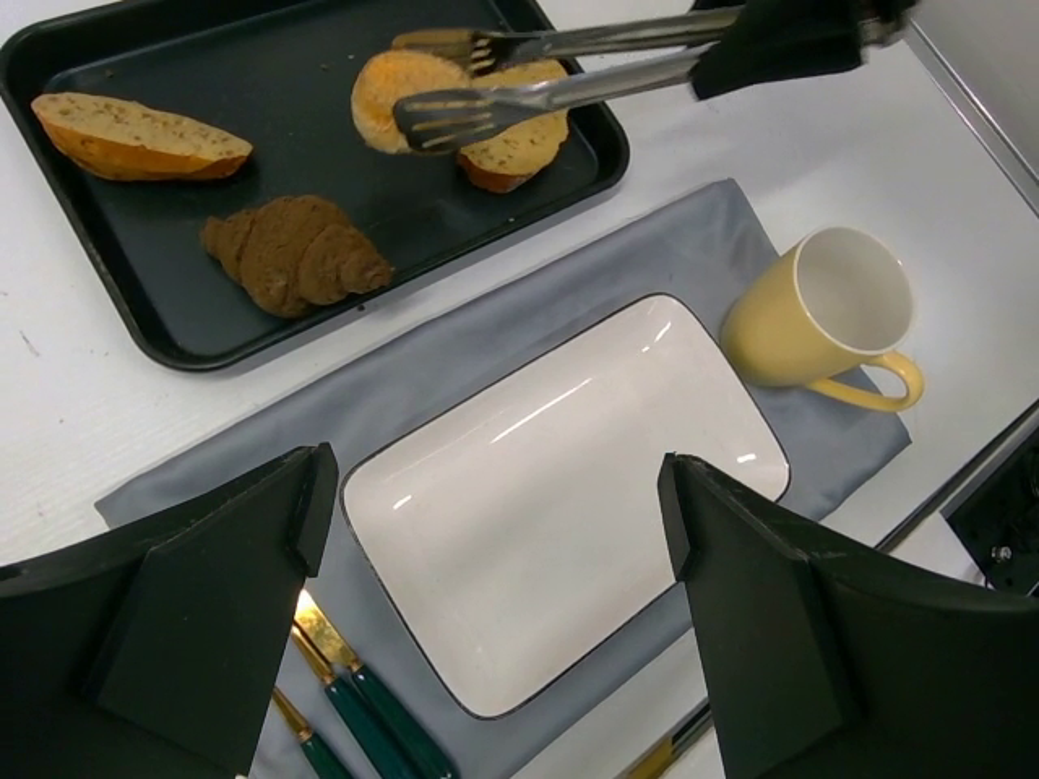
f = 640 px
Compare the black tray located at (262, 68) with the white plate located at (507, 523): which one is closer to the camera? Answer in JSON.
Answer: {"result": "white plate"}
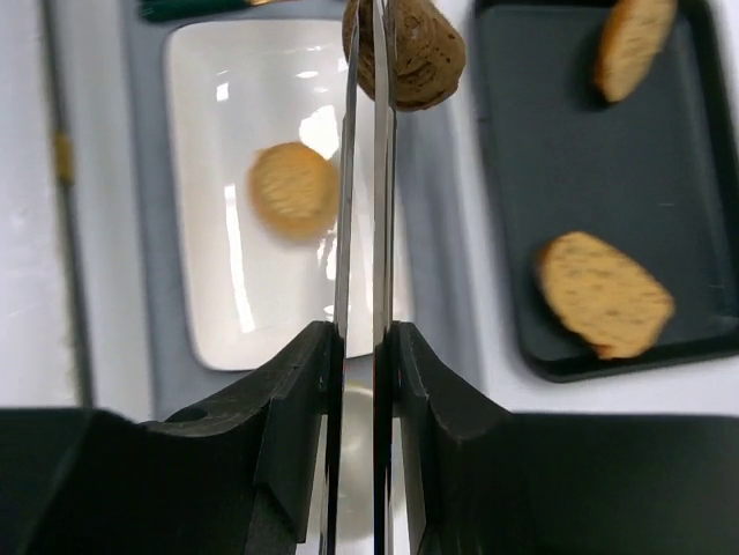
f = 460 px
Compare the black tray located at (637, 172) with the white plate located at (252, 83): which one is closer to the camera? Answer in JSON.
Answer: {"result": "white plate"}
